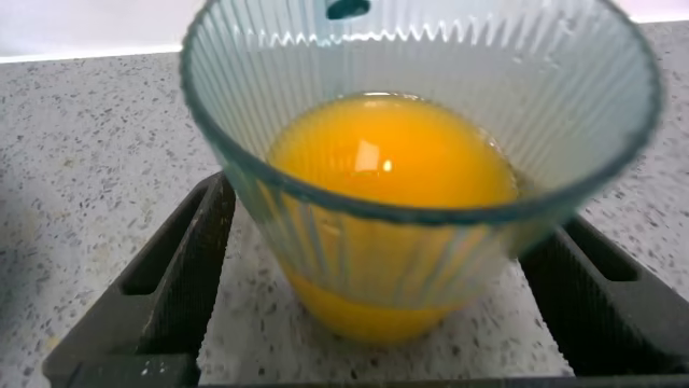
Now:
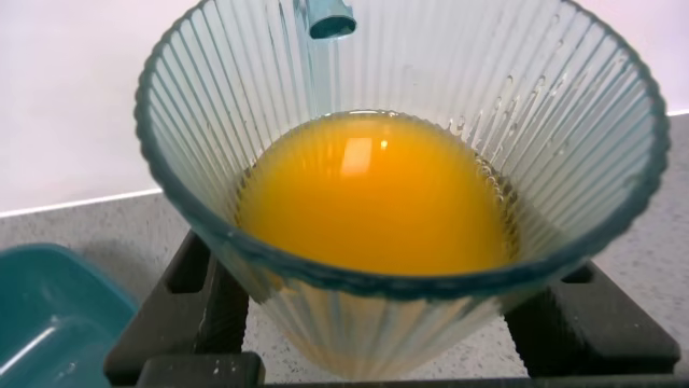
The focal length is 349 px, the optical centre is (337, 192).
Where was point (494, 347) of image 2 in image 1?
hidden
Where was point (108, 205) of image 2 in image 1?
out of view
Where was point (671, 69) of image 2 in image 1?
out of view
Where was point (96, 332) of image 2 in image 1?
out of view
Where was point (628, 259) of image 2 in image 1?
out of view
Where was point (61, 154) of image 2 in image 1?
out of view
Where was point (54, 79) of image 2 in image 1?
out of view
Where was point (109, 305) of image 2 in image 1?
out of view
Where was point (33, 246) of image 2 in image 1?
out of view
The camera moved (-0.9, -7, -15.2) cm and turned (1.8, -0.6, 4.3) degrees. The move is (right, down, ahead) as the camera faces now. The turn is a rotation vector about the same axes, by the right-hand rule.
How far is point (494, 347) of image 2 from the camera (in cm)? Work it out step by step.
Match in image 1: hidden, so can't triangulate
Depth by eye ≈ 27.6 cm
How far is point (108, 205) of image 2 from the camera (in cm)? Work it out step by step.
Match in image 1: out of view, so can't triangulate
Depth by eye ≈ 39.6 cm
